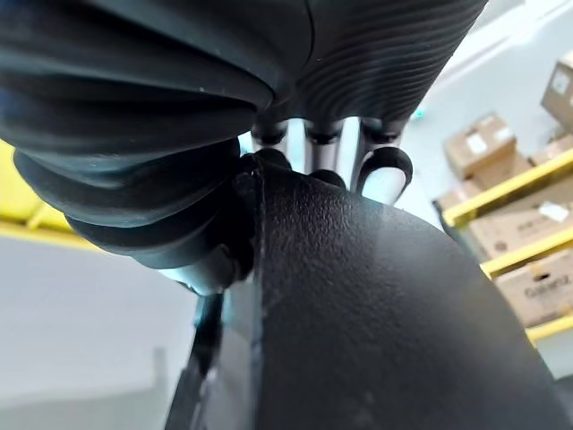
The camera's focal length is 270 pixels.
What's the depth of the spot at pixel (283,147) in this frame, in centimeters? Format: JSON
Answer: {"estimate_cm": 11.4}
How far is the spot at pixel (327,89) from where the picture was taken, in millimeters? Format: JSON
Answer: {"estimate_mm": 76}
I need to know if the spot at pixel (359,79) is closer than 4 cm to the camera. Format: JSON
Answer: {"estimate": false}
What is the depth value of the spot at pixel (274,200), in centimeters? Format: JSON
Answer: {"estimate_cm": 6.1}
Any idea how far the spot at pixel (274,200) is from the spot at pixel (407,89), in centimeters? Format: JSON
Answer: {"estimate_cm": 5.5}
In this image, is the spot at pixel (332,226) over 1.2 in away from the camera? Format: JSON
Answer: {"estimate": true}
